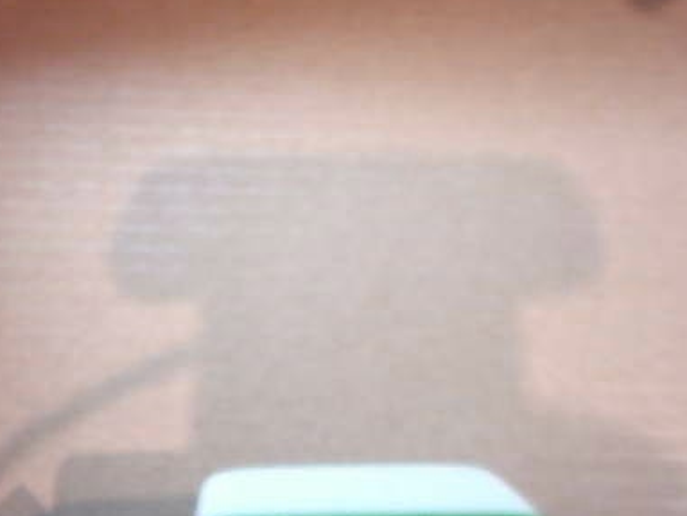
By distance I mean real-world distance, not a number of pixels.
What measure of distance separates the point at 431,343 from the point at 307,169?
0.037 metres

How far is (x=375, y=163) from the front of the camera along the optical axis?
0.146m

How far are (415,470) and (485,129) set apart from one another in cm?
8.2

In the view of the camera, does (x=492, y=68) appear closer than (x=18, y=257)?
No

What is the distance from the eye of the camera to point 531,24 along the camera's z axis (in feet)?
0.516

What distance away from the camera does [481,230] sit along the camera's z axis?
0.474 ft

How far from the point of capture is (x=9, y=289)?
132 millimetres

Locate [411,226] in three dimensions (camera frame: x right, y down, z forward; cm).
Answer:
(1.2, -0.5, 14.3)

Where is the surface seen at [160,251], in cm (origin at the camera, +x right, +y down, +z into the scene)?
(-3.1, -0.1, 13.7)

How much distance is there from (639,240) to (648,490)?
0.042 m

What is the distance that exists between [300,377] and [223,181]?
37 millimetres

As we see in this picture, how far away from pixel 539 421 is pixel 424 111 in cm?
5.8

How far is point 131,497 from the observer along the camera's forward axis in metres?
0.125

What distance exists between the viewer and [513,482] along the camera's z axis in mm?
133

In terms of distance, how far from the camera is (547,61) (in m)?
0.156

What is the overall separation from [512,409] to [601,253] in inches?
1.28

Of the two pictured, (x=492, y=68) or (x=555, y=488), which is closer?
(x=555, y=488)

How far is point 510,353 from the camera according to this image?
0.139 metres

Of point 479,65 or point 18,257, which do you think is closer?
point 18,257

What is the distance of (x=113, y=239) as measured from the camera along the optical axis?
0.448 feet

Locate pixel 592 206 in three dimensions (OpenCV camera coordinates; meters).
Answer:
(0.044, -0.009, 0.148)
